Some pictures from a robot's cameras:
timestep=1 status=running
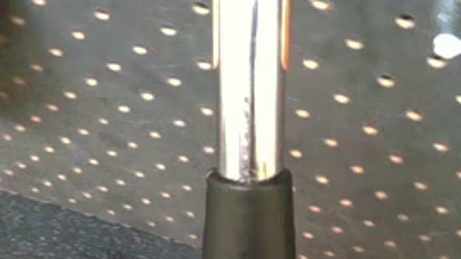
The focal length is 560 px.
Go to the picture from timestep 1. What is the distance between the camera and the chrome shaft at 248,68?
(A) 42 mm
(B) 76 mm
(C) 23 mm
(B) 76 mm
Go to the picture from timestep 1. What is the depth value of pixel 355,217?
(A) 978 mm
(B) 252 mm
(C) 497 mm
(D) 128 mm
(B) 252 mm
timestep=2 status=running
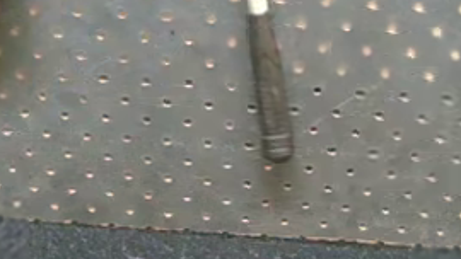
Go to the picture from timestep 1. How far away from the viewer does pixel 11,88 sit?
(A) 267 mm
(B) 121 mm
(A) 267 mm
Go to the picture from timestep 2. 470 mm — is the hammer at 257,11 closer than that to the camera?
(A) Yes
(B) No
(A) Yes
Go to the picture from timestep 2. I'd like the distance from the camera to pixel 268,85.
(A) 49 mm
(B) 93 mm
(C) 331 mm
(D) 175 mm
(C) 331 mm
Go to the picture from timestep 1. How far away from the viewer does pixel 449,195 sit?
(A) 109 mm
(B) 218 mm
(B) 218 mm
